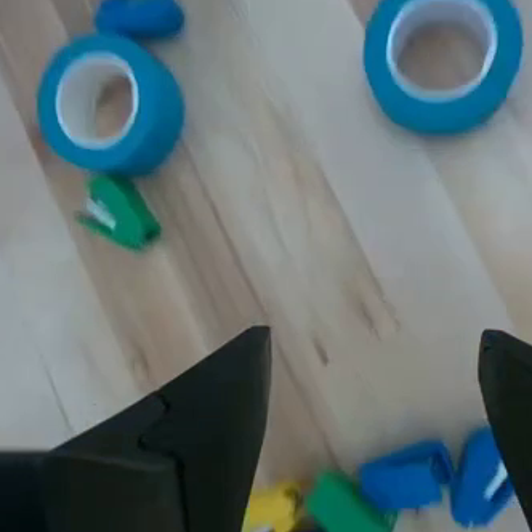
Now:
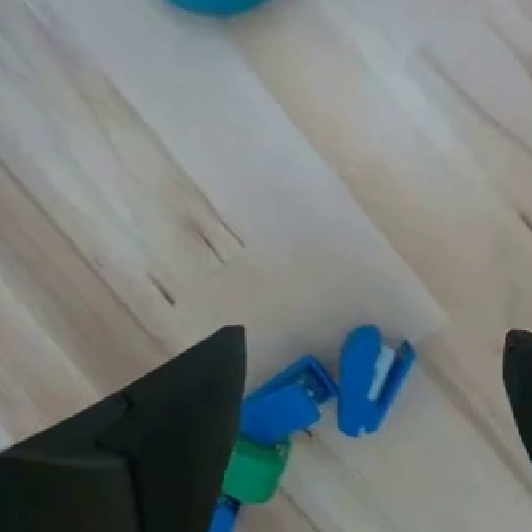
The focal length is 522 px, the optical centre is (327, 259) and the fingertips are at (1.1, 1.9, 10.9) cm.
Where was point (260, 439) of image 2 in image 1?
[379, 506]
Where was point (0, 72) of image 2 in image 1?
[235, 142]
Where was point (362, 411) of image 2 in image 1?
[476, 504]
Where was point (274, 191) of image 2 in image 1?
[437, 288]
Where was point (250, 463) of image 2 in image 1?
[366, 524]
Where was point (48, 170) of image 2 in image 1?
[251, 228]
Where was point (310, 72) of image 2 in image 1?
[492, 197]
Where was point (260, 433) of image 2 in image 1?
[380, 501]
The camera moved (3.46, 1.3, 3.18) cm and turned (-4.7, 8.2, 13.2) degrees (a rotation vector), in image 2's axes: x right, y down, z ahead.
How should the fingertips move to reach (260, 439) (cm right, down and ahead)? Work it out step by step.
Match in image 1: (379, 506)
Lens distortion: small
Corrected for the turn = (379, 506) rotated by (4.7, -8.2, -13.2) degrees = (352, 444)
Parallax in x = 352 - 260 = 92 px
Pixels from centre = 352 - 327 = 25 px
Depth = (focal length * move right - pixels from centre * move ahead) / parallax = (522 * 3.46 - 25 * 3.18) / 92 = (1806.12 - 79.5) / 92 = 1726.62 / 92 = 18.8 cm
Right of the camera = (x - centre x) * depth / focal length = (260 - 327) * 18.8 / 522 = -2.4 cm
Down from the camera = (y - centre y) * depth / focal length = (439 - 259) * 18.8 / 522 = 6.5 cm
Offset = (right, down, depth) - fingertips = (-2.4, 6.5, 18.8) - (1.1, 1.9, 10.9) = (-3.5, 4.6, 7.9) cm
If I closed now, would that point be between the fingertips? no
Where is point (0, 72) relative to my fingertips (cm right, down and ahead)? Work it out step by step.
Match in image 1: (235, 142)
Lens distortion: small
Corrected for the turn = (235, 142) rotated by (4.7, -8.2, -13.2) degrees = (122, 125)
Parallax in x = 122 - 0 = 122 px
Pixels from centre = 122 - 327 = -205 px
Depth = (focal length * move right - pixels from centre * move ahead) / parallax = (522 * 3.46 - (-205) * 3.18) / 122 = (1806.12 - (-651.9)) / 122 = 2458.02 / 122 = 20.1 cm
Right of the camera ≈ -12.7 cm
Down from the camera ≈ -7.3 cm
Offset = (right, down, depth) - fingertips = (-12.7, -7.3, 20.1) - (1.1, 1.9, 10.9) = (-13.8, -9.2, 9.2) cm
If I closed now, would that point be between the fingertips? no
